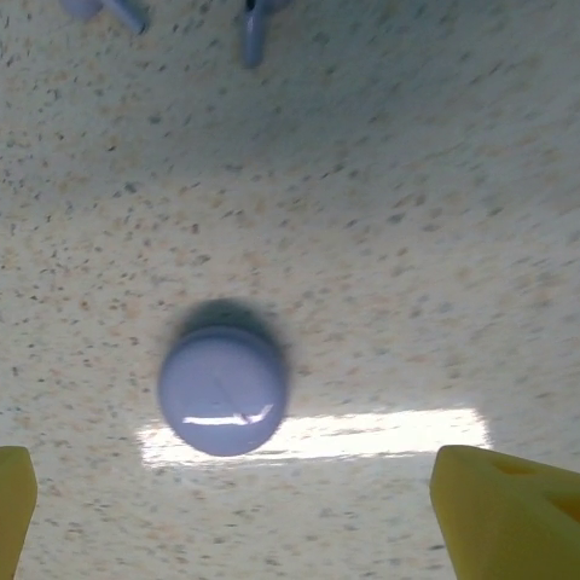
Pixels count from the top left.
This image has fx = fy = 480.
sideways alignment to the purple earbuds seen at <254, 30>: Right 0.8 cm.
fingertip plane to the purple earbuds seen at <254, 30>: 10.6 cm.
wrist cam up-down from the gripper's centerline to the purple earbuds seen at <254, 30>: Up 8.2 cm.
